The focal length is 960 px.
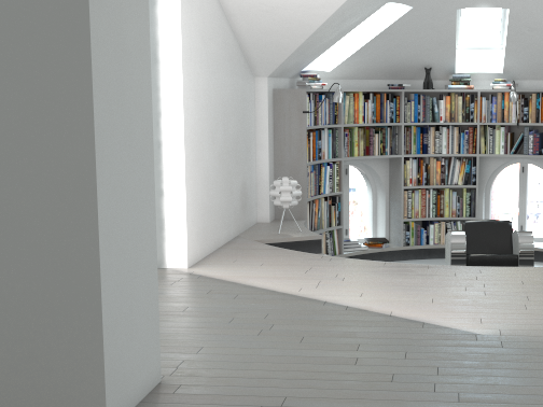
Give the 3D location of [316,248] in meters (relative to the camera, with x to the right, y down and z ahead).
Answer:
(0.42, 0.42, 8.95)

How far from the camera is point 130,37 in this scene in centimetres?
405

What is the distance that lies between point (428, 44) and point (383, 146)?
1.30m

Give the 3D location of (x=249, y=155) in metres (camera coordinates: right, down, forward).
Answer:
(-0.21, -0.47, 9.49)

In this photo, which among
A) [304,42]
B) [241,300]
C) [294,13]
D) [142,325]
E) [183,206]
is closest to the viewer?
[142,325]

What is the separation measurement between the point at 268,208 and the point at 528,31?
358 centimetres

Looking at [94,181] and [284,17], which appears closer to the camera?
[94,181]

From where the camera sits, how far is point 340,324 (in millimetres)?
5476

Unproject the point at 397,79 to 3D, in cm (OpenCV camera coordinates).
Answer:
(152, -151, 1154)

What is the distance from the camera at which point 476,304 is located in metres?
5.93

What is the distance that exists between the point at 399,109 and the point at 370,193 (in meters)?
9.89

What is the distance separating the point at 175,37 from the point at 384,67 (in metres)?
4.58

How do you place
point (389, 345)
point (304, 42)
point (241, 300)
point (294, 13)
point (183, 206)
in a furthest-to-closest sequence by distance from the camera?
1. point (304, 42)
2. point (294, 13)
3. point (183, 206)
4. point (241, 300)
5. point (389, 345)

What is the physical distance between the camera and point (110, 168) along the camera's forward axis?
3.82 metres

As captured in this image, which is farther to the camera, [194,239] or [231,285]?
[194,239]

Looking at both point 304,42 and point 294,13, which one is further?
point 304,42

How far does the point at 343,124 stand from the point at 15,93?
24.0 feet

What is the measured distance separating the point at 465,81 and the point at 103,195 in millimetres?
8256

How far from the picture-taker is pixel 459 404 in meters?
4.01

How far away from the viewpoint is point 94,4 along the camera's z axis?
366cm

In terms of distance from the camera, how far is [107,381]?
379cm

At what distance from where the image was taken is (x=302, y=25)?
8570 millimetres

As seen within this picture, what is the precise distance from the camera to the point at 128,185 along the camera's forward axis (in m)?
4.04
